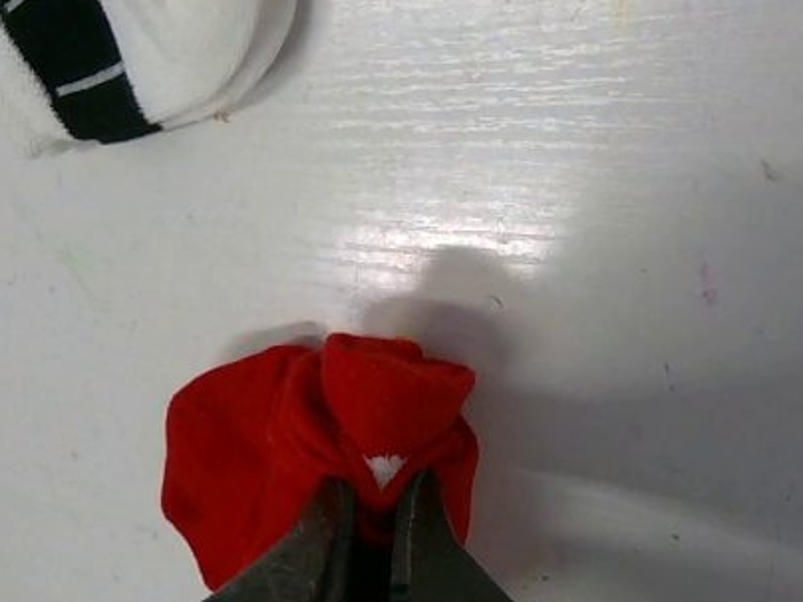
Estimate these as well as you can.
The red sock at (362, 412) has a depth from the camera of 6 inches.
